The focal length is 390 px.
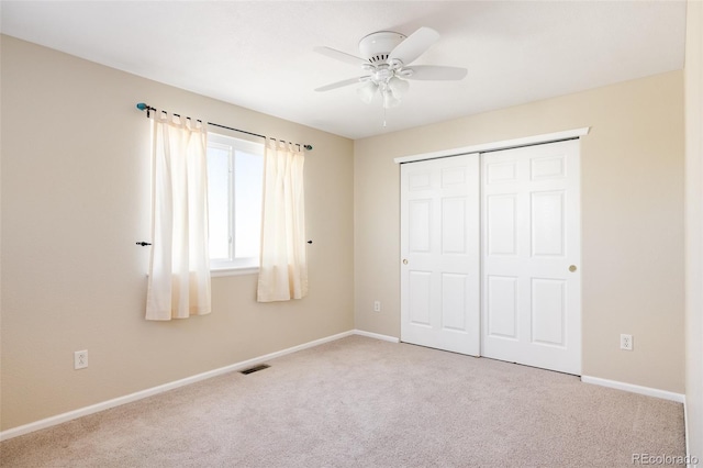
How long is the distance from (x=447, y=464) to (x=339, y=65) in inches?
103

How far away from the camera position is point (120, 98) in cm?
286

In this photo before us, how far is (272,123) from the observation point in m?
3.97

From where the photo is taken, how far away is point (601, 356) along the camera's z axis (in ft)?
10.4

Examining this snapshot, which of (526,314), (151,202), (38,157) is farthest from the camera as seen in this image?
(526,314)

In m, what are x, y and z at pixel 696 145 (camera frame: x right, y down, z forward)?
(1.16, -0.30, 1.30)

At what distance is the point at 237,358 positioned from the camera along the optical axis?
3.62 metres

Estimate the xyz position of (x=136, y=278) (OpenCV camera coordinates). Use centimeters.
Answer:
(-162, 34, 293)

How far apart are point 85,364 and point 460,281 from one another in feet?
10.9

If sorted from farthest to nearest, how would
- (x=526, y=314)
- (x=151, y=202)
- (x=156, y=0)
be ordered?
(x=526, y=314), (x=151, y=202), (x=156, y=0)

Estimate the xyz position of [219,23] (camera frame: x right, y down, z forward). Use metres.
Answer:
(-0.77, -1.23, 2.26)

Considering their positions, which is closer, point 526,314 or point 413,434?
point 413,434

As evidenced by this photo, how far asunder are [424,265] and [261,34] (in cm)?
286

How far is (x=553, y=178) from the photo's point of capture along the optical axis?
11.5 ft

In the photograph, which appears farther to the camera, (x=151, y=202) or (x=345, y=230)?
(x=345, y=230)

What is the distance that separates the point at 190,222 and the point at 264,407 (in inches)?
61.6

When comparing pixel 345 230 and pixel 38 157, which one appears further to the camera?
pixel 345 230

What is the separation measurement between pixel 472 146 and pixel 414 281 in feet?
5.23

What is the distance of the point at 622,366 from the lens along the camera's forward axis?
307 cm

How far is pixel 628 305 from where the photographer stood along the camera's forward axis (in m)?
3.05

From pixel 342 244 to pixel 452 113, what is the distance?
76.9 inches

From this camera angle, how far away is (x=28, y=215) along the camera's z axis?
2.43 meters

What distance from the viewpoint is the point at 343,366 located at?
3.64 meters
